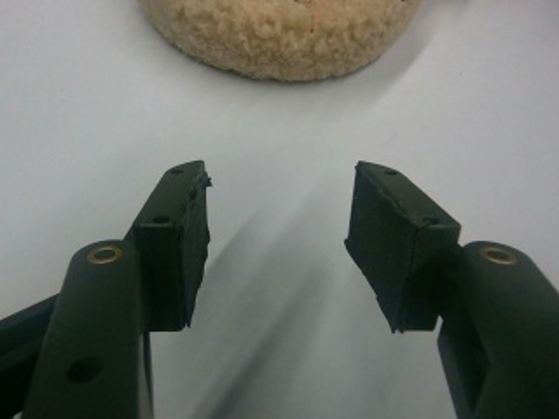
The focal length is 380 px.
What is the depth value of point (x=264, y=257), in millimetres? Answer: 118 mm.
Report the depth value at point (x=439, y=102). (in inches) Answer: 6.5 in.
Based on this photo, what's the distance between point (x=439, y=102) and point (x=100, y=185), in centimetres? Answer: 13.9 cm.
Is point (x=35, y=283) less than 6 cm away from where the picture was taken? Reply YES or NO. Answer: NO.
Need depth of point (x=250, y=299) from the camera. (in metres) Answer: 0.110 m.
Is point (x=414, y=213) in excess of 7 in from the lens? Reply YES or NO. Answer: NO.
